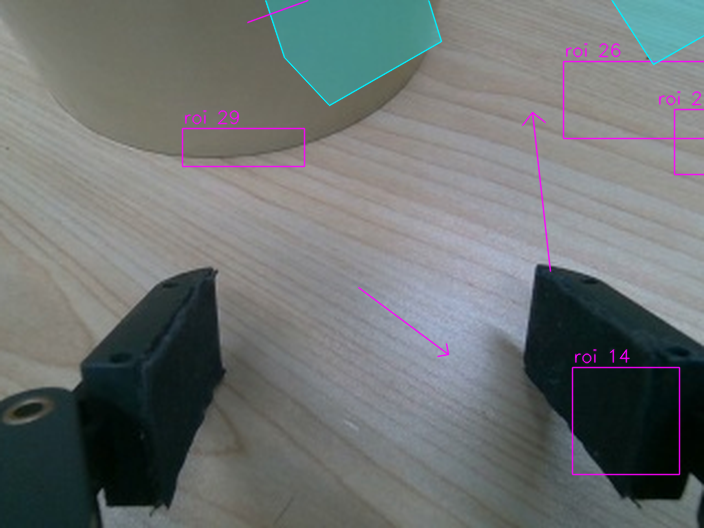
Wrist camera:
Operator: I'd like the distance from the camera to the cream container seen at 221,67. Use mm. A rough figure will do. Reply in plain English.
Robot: Around 109 mm.
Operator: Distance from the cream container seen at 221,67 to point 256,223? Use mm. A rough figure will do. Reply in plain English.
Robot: Estimated: 38 mm.
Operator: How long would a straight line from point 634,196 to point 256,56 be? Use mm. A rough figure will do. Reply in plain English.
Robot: I'd say 105 mm.
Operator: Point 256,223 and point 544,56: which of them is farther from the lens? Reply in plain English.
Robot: Point 544,56 is further away.
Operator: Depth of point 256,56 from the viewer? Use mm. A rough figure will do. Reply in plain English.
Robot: Maybe 109 mm.
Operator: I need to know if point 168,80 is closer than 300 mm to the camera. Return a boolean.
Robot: true
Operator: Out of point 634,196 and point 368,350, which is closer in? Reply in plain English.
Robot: It's point 368,350.
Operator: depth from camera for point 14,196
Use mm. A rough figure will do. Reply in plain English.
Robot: Roughly 125 mm.
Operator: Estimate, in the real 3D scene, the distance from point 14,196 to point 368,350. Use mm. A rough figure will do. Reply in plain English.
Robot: The distance is about 104 mm.
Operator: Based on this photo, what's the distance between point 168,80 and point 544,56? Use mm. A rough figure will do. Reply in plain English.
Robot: Around 121 mm, point to point.
